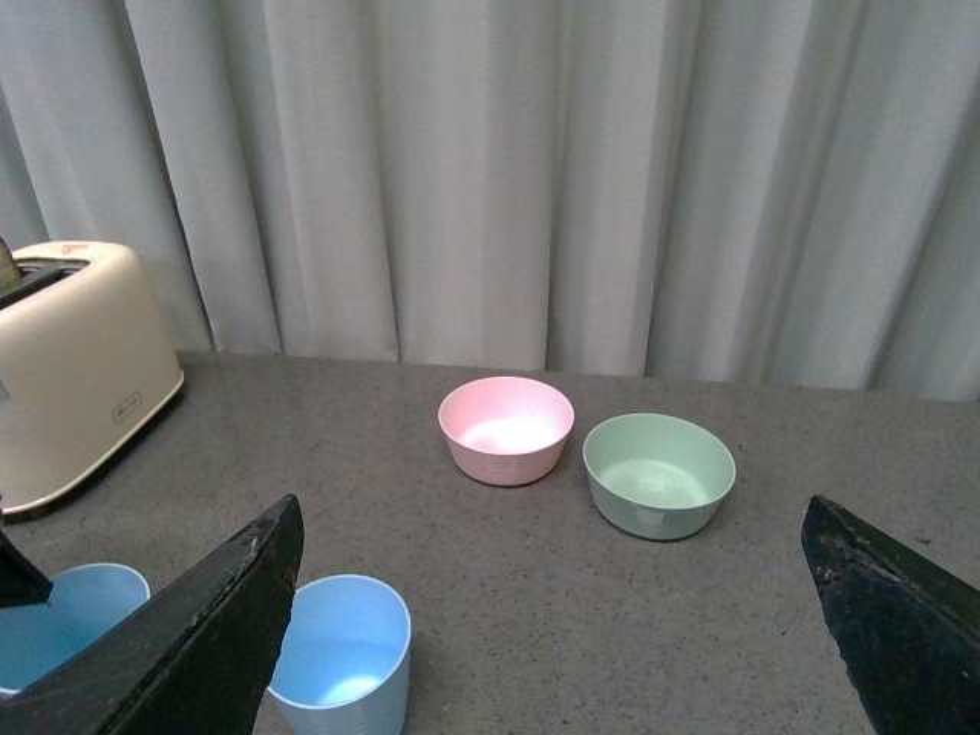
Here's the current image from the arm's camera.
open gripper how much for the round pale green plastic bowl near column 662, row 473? 4.6 in
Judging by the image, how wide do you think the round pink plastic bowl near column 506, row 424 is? 4.4 in
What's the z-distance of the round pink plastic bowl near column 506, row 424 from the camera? 23.3 in
